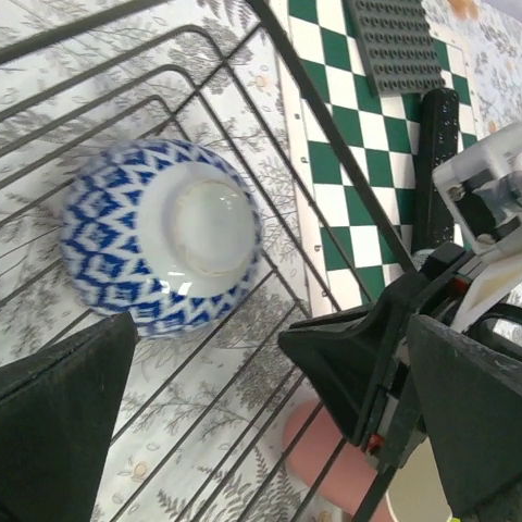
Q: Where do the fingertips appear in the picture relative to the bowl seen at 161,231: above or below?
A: below
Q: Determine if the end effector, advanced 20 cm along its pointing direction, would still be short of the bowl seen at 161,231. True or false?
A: false
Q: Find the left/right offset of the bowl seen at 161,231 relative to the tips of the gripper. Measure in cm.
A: left 5.0 cm
